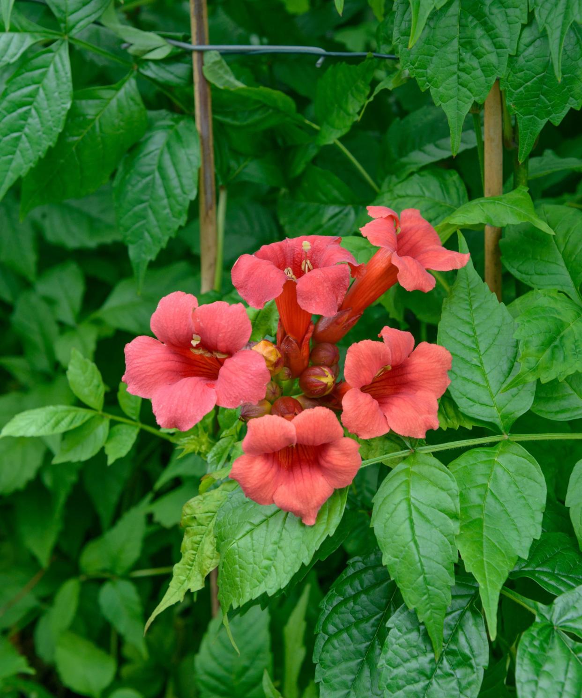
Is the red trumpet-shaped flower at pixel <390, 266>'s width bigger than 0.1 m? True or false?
false
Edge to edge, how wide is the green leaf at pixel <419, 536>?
It's about 3.8 cm across.
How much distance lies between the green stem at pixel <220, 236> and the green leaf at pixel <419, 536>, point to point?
Straight line: 30.3 cm.
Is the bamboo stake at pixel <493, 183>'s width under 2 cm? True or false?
true
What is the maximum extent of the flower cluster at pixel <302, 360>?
My estimate is 17.0 cm.
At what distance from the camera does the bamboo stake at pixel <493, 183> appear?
It's roughly 56.3 cm from the lens.
